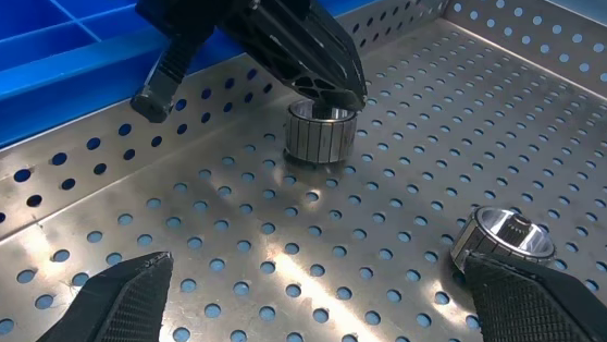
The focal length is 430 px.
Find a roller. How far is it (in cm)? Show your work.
Location: (319, 132)
Edges: (285, 129), (354, 140)
Size in the image = sqrt((354 - 285)^2 + (140 - 129)^2) = 70 px
Physical size: about 3.8 cm
Distance = focal length * physical size / size in the image = 430 * 3.8 / 70 = 23.3 cm
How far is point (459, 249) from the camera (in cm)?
19.9
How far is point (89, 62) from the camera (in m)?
0.178
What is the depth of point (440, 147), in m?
0.265
